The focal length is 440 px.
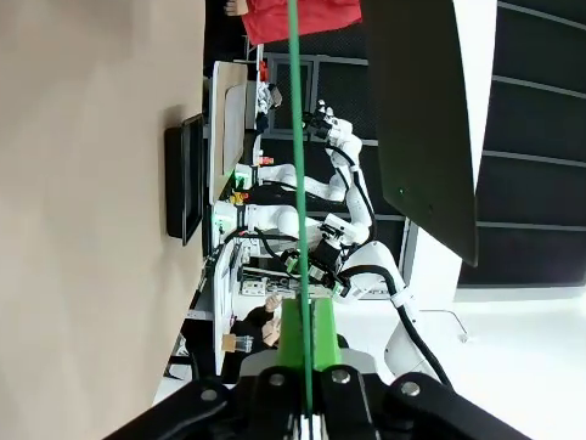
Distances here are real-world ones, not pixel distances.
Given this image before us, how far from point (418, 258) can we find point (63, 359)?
4.804 m

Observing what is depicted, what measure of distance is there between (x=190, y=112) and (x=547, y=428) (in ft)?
12.883

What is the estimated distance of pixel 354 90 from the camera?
4.410m

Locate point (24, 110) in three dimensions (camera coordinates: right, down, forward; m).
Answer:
(-0.177, -0.070, 0.246)

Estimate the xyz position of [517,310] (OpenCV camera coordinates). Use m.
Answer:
(2.766, 1.148, 4.896)

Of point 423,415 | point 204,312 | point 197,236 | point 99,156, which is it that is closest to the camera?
point 423,415

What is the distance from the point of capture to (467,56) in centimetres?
396.3

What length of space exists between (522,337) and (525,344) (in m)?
0.142

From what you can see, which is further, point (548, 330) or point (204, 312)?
point (548, 330)

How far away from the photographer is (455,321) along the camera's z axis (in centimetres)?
477.4

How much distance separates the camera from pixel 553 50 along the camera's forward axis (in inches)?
163.71

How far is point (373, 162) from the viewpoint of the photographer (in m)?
4.651

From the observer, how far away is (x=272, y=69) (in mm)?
4364

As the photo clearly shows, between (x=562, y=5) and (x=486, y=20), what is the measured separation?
1.194m

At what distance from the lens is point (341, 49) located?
4248 mm

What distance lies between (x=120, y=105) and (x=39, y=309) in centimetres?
23.3

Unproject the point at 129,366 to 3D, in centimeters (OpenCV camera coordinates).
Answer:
(-19.5, 17.5, 48.0)

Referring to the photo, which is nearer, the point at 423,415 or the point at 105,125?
the point at 423,415

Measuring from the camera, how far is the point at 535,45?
163.37 inches

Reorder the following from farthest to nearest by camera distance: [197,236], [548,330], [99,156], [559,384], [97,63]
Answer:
[548,330], [559,384], [197,236], [99,156], [97,63]

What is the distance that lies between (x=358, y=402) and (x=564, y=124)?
18.282ft

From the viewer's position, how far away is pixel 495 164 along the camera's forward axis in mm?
4685

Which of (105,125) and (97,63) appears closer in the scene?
(97,63)
